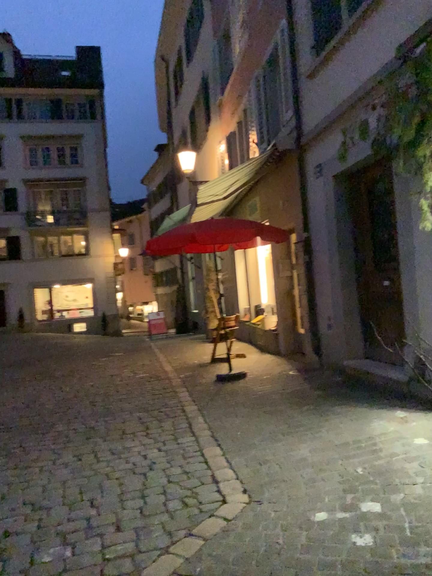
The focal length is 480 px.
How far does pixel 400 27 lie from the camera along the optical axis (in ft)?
13.4

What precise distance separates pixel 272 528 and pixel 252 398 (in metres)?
2.52

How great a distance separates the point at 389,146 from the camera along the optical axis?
378 cm

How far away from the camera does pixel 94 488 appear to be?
127 inches

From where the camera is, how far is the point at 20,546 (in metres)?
2.55

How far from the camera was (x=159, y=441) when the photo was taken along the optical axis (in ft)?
13.3

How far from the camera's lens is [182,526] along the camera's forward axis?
103 inches

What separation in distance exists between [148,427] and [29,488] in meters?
1.33

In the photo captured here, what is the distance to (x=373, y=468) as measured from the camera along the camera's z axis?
9.92 feet

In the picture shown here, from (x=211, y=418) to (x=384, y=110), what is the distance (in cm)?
307

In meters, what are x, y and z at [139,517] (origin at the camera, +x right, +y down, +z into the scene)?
(-0.44, 1.36, 2.76)

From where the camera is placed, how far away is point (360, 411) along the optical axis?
4105 millimetres

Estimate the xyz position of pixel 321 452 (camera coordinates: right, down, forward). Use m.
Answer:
(0.75, 1.20, 3.38)

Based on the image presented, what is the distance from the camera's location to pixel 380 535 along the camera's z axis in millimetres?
2297

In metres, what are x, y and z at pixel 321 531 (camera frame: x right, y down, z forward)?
(0.54, 1.25, 2.40)
